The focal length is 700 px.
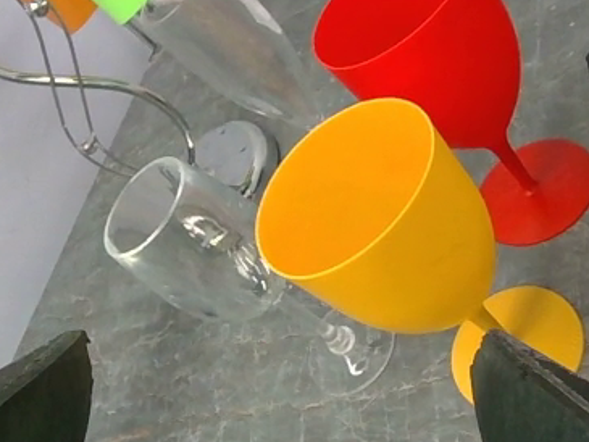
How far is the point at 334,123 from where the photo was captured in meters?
0.30

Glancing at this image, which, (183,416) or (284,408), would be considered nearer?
(284,408)

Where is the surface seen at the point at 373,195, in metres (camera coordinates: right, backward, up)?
(0.036, -0.322, 0.011)

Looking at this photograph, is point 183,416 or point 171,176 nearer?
point 171,176

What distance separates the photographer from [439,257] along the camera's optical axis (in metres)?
0.26

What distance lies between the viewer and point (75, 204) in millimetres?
920

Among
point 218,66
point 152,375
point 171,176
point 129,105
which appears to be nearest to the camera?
point 171,176

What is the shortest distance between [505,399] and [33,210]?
0.84m

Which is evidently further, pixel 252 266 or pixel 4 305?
pixel 4 305

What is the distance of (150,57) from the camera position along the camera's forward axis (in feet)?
3.33

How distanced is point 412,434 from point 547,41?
0.922ft

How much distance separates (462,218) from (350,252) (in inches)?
2.76

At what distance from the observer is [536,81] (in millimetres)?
469

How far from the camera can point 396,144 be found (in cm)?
30.0

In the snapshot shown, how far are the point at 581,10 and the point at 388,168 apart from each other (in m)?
0.25

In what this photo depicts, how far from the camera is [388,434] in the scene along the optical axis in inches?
15.64

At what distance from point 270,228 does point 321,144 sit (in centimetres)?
4.4

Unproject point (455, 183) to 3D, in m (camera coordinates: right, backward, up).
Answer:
(0.060, -0.261, 0.014)

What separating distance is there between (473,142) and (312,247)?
0.366 feet

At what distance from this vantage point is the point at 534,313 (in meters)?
0.38

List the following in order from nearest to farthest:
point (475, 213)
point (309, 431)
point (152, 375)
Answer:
1. point (475, 213)
2. point (309, 431)
3. point (152, 375)

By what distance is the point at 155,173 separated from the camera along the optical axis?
35.7 centimetres

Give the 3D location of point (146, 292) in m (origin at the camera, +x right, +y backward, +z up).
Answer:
(-0.138, -0.646, -0.067)
